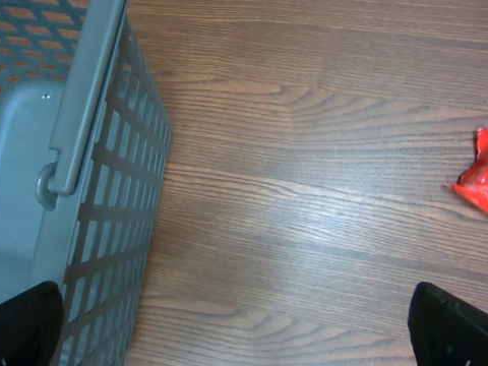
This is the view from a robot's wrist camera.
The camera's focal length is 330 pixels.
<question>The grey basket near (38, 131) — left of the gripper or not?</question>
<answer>yes</answer>
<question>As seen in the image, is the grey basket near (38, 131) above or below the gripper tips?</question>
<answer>above</answer>
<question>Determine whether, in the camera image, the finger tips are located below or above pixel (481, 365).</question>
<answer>above</answer>
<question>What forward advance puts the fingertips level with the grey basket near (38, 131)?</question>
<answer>roughly 35.7 cm</answer>
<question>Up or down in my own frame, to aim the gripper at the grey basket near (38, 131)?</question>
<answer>down</answer>
